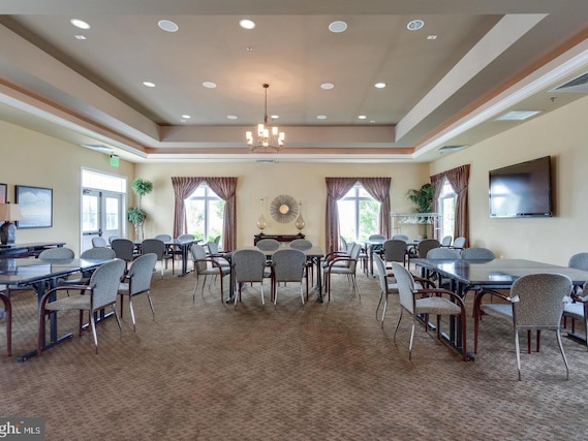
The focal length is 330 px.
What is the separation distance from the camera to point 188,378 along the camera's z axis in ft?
8.93

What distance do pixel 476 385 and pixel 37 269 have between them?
4335mm

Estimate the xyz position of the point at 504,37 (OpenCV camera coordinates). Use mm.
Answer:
(2336, -2026, 3636)

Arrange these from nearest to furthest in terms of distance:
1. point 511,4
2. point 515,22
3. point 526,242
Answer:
point 511,4 → point 515,22 → point 526,242

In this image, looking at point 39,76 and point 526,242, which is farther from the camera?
point 526,242

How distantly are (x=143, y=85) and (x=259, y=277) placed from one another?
151 inches

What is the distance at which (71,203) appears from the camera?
799cm

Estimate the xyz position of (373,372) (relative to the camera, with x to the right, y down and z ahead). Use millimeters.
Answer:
(667, 1267, 2776)

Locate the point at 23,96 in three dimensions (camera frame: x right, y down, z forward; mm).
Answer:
(-4173, -1916, 5296)

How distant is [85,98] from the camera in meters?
5.49

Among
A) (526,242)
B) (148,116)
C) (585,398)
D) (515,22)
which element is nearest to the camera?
(585,398)

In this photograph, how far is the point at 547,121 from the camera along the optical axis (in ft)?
17.6

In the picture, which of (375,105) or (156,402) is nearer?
(156,402)

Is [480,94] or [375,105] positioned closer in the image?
[480,94]

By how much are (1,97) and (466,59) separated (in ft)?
21.7

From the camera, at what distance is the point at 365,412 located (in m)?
2.21

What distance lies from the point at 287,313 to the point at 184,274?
3.89m

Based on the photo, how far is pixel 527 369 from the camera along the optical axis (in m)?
2.79

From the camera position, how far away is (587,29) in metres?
3.34

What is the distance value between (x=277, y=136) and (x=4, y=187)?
16.7 feet

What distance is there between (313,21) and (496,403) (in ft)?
13.1

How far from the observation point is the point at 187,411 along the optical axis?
2259 millimetres

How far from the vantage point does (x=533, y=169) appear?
18.2 ft
